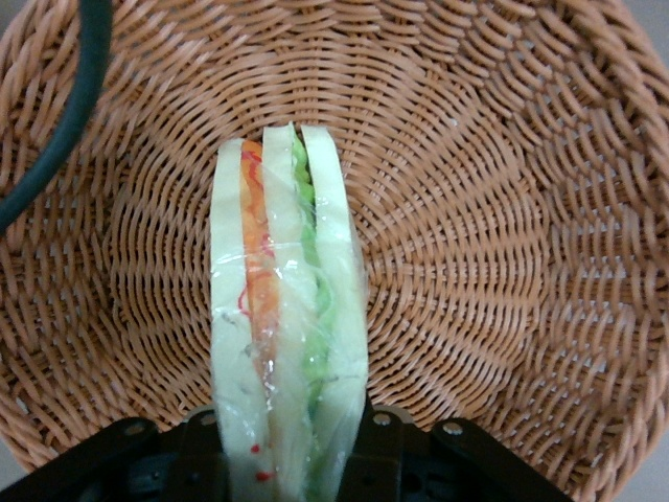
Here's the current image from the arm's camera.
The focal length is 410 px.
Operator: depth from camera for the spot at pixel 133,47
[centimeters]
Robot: Looks like 16.7 cm.
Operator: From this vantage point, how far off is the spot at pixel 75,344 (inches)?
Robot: Its depth is about 7.5 in.
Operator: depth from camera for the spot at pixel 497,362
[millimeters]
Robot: 203 mm or so.
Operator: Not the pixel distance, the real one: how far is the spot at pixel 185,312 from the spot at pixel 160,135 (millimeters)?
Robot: They're about 87 mm apart.
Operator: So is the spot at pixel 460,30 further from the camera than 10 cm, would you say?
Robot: Yes.
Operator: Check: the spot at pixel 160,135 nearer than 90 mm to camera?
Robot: No.
